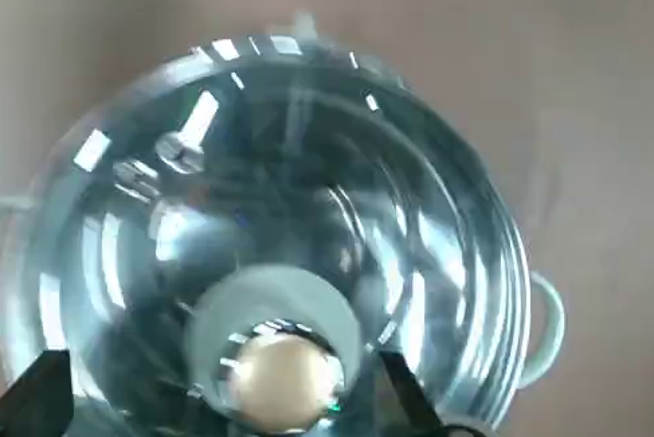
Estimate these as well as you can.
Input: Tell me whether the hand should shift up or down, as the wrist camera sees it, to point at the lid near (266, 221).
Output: up
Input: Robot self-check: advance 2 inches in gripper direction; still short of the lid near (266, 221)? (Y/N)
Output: Y
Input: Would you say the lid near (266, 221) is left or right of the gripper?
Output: right
